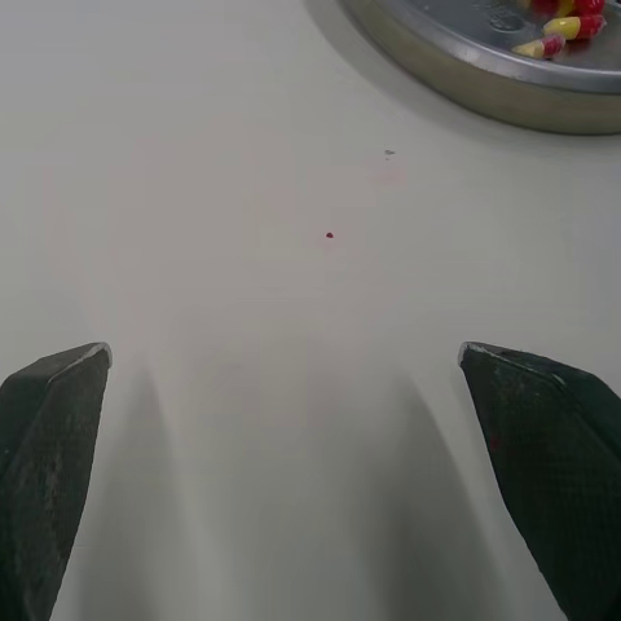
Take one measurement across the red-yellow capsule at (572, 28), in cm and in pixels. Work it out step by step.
Actual size ≈ 2.3 cm
Edges: (543, 31), (604, 25)
Size in the image = √((604 - 543)² + (31 - 25)²) = 61 px
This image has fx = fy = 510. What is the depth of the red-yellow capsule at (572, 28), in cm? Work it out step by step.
Distance = focal length × actual size / size in the image = 510 × 2.3 / 61 = 19.2 cm
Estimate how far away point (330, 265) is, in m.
0.13
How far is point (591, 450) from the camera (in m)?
0.07
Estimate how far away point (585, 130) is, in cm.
15.9
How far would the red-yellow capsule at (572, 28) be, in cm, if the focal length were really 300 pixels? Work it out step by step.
Distance = focal length × actual size / size in the image = 300 × 2.3 / 61 = 11.3 cm
